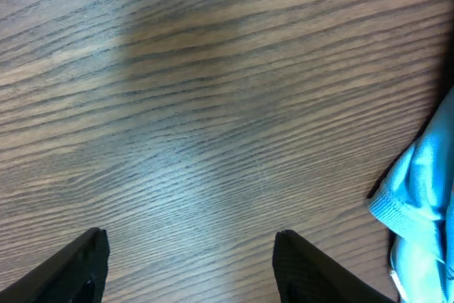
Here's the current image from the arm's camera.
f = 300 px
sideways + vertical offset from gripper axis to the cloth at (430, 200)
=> Right 15.6 centimeters / down 4.8 centimeters
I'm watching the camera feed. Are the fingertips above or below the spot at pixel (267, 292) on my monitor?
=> Above
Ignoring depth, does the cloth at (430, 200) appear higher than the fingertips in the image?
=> Yes
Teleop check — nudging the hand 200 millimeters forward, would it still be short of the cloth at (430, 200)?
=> No
